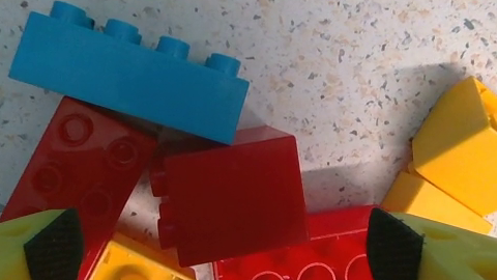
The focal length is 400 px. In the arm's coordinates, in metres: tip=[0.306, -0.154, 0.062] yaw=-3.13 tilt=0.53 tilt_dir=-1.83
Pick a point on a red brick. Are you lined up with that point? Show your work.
Red brick: pixel (236, 194)
Where the gripper would land: (214, 207)
Gap right in the picture ~ 0.006 m
Gap up in the picture ~ 0.003 m
Picture right, in the arm's axes = (cos(yaw), sin(yaw)) = (cos(-3.13), sin(-3.13)) = (-1.000, -0.012)
Picture up, in the arm's axes = (-sin(yaw), cos(yaw)) = (0.012, -1.000)
Move = gap right * picture right + gap up * picture up = 0.006 * (-1.000, -0.012) + 0.003 * (0.012, -1.000) = (-0.006, -0.003) m
New position = tip + move = (0.306, -0.154) + (-0.006, -0.003) = (0.300, -0.157) m
Distance to move = sqrt((-0.006)**2 + (-0.003)**2) = 0.007 m
Lined up (within 0.02 m)? 0.007 < 0.02, so yes
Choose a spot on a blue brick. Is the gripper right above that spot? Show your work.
Blue brick: pixel (127, 70)
Where the gripper would land: (214, 207)
Gap right in the picture ~ -0.024 m
Gap up in the picture ~ 0.037 m
Picture right, in the arm's axes = (cos(yaw), sin(yaw)) = (cos(-3.13), sin(-3.13)) = (-1.000, -0.012)
Picture up, in the arm's axes = (-sin(yaw), cos(yaw)) = (0.012, -1.000)
Move = gap right * picture right + gap up * picture up = -0.024 * (-1.000, -0.012) + 0.037 * (0.012, -1.000) = (0.024, -0.037) m
New position = tip + move = (0.306, -0.154) + (0.024, -0.037) = (0.330, -0.191) m
Distance to move = sqrt(0.024**2 + (-0.037)**2) = 0.044 m
Lined up (within 0.02 m)? 0.044 >= 0.02, so no
